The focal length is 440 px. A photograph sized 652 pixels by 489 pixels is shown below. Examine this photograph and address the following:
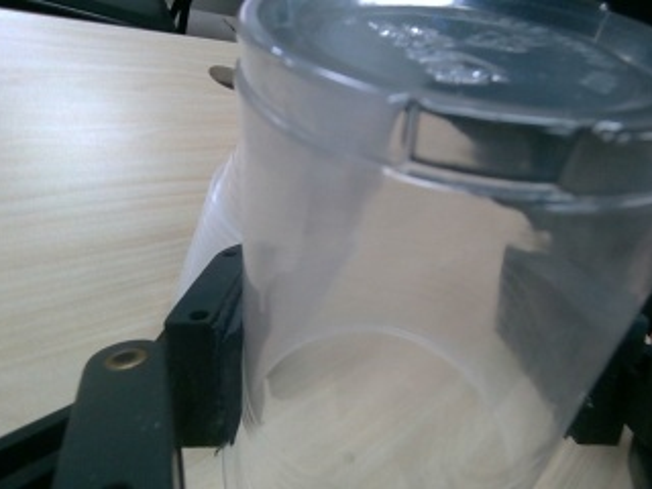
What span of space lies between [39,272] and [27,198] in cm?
5.5

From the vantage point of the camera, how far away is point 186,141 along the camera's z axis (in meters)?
0.357

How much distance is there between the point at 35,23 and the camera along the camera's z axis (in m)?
0.383

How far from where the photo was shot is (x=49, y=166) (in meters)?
0.280

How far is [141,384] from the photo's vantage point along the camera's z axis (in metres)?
0.063

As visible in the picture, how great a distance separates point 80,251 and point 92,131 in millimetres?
115

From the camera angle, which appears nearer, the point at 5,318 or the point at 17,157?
the point at 5,318

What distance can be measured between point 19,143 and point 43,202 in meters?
0.054

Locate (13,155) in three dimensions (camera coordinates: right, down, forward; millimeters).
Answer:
(-191, -54, 274)

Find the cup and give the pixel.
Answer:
(481, 253)

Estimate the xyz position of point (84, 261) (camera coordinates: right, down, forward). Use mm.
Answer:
(-132, 9, 244)

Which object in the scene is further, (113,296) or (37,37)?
(37,37)

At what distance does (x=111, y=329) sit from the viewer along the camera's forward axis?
224 mm

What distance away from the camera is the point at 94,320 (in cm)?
22.4

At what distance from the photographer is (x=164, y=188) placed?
30.9 cm

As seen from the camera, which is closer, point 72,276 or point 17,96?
point 72,276

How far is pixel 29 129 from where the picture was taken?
295mm

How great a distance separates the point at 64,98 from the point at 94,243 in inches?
5.71
